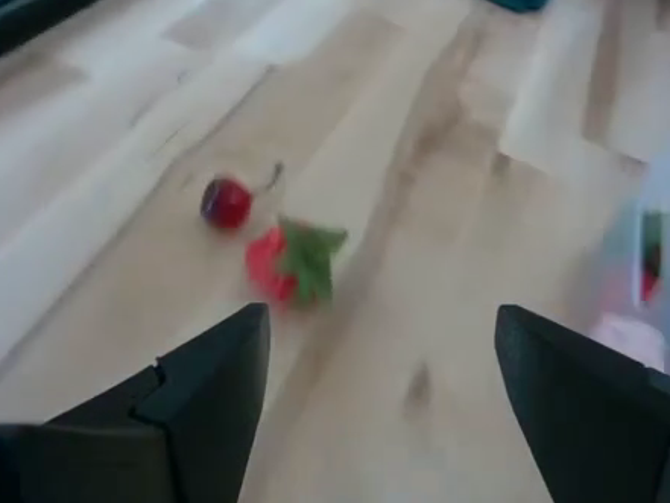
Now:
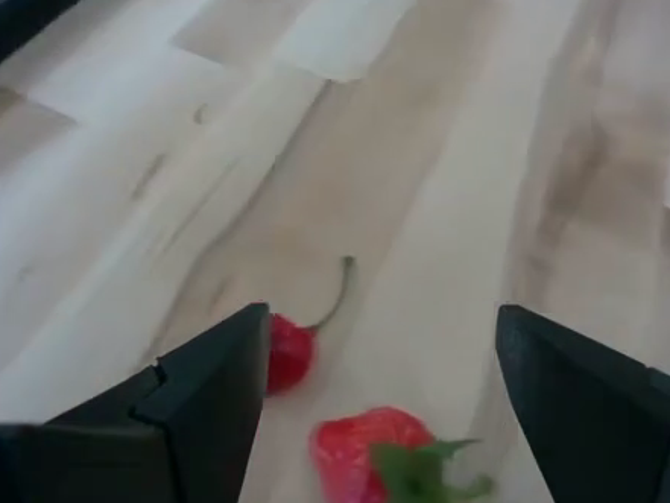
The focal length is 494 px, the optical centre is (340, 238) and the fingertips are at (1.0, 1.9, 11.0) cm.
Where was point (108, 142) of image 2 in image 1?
[112, 90]
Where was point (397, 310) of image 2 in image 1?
[310, 192]
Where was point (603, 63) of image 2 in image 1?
[468, 67]
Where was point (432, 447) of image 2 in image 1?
[322, 235]
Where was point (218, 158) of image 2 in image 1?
[191, 105]
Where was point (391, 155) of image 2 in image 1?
[314, 109]
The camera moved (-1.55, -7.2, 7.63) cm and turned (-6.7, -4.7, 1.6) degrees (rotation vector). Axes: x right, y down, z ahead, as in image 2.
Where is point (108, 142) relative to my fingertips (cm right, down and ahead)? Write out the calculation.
Same point in image 1: (112, 90)
Lens distortion: small
With the camera's turn undone = (112, 90) rotated by (6.7, 4.7, -1.6) degrees = (146, 37)
Parallax in y = 37 - 142 = -105 px
Pixels from centre = 37 - 238 = -201 px
Depth = (focal length * move down - pixels from centre * move ahead) / parallax = (494 * (-7.2) - (-201) * 7.63) / (-105) = (-3556.8 - (-1533.63)) / (-105) = -2023.17 / (-105) = 19.3 cm
Right of the camera = (x - centre x) * depth / focal length = (108 - 340) * 19.3 / 494 = -9.1 cm
Down from the camera = (y - centre y) * depth / focal length = (142 - 238) * 19.3 / 494 = -3.8 cm
Offset = (right, down, depth) - fingertips = (-9.1, -3.8, 19.3) - (1.0, 1.9, 11.0) = (-10.1, -5.7, 8.3) cm
Between the fingers? no
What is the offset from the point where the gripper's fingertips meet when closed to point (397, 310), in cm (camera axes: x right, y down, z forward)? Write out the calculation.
Same point in image 1: (310, 192)
Lens distortion: small
With the camera's turn undone = (310, 192) rotated by (6.7, 4.7, -1.6) degrees = (348, 133)
Parallax in y = 133 - 310 = -177 px
Pixels from centre = 133 - 238 = -105 px
Depth = (focal length * move down - pixels from centre * move ahead) / parallax = (494 * (-7.2) - (-105) * 7.63) / (-177) = (-3556.8 - (-801.15)) / (-177) = -2755.65 / (-177) = 15.6 cm
Right of the camera = (x - centre x) * depth / focal length = (397 - 340) * 15.6 / 494 = 1.8 cm
Down from the camera = (y - centre y) * depth / focal length = (310 - 238) * 15.6 / 494 = 2.3 cm
Offset = (right, down, depth) - fingertips = (1.8, 2.3, 15.6) - (1.0, 1.9, 11.0) = (0.8, 0.4, 4.6) cm
Between the fingers? no
